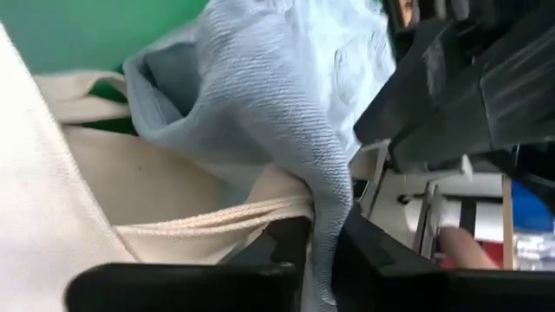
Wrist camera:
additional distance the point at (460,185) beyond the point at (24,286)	245.9 cm
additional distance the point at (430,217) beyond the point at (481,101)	239.9 cm
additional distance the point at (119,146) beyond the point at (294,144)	11.0 cm
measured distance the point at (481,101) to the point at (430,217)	277.2 cm
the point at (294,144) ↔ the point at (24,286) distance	15.7 cm
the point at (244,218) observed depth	9.3 cm
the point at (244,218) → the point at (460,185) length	303.3 cm
